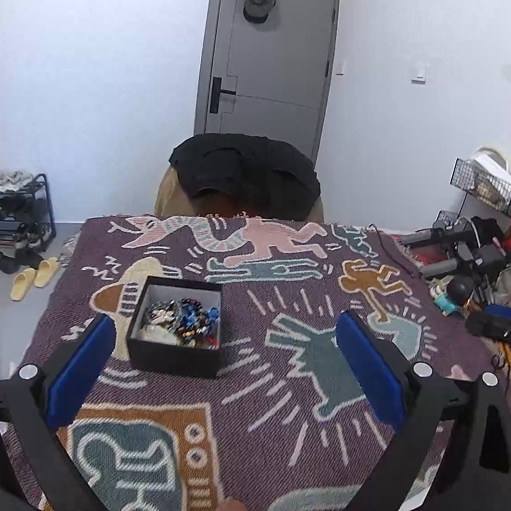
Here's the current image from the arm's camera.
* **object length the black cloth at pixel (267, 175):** 0.480 m
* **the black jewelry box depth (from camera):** 0.280 m
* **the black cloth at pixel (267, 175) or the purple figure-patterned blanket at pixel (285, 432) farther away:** the black cloth
